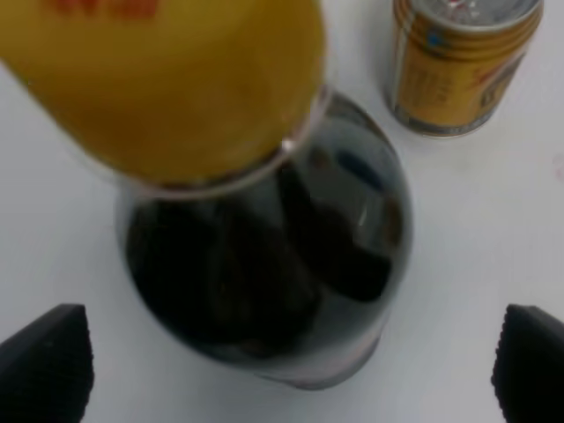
In this camera frame, is the gold can above or below where the gripper is pointing, i.e. should it move up or down?
Up
The gold can sideways from the fingers: how far?
0.07 meters right
Along the approach direction, how far is the gold can past the fingertips?
Roughly 0.13 meters
